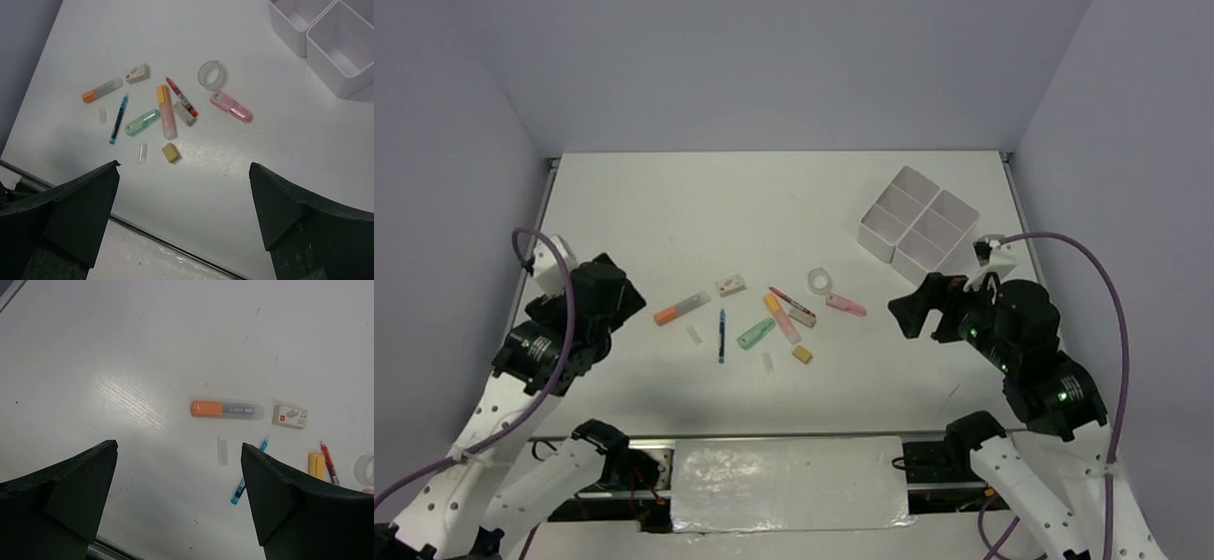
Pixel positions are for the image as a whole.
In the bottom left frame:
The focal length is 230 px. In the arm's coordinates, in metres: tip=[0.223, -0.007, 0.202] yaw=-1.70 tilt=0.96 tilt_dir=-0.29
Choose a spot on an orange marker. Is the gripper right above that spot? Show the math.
Orange marker: pixel (227, 410)
Spot straight below the gripper: (153, 441)
Error right in the picture ≈ 0.111 m
Error up in the picture ≈ 0.048 m
Picture right, in the arm's axes = (cos(yaw), sin(yaw)) = (cos(-1.70), sin(-1.70)) = (-0.129, -0.992)
Picture up, in the arm's axes = (-sin(yaw), cos(yaw)) = (0.992, -0.129)
Move = error right · picture right + error up · picture up = 0.111 · (-0.129, -0.992) + 0.048 · (0.992, -0.129) = (0.033, -0.116) m
Target = tip + move = (0.223, -0.007) + (0.033, -0.116) = (0.256, -0.123) m
Distance to move = √(0.033² + (-0.116)²) = 0.121 m
Lined up (within 0.02 m)? 0.121 ≥ 0.02, so no
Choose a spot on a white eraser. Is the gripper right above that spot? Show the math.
White eraser: pixel (290, 416)
Spot straight below the gripper: (153, 441)
Error right in the picture ≈ 0.219 m
Error up in the picture ≈ 0.041 m
Picture right, in the arm's axes = (cos(yaw), sin(yaw)) = (cos(-1.70), sin(-1.70)) = (-0.129, -0.992)
Picture up, in the arm's axes = (-sin(yaw), cos(yaw)) = (0.992, -0.129)
Move = error right · picture right + error up · picture up = 0.219 · (-0.129, -0.992) + 0.041 · (0.992, -0.129) = (0.012, -0.223) m
Target = tip + move = (0.223, -0.007) + (0.012, -0.223) = (0.235, -0.230) m
Distance to move = √(0.012² + (-0.223)²) = 0.223 m
Lined up (within 0.02 m)? 0.223 ≥ 0.02, so no
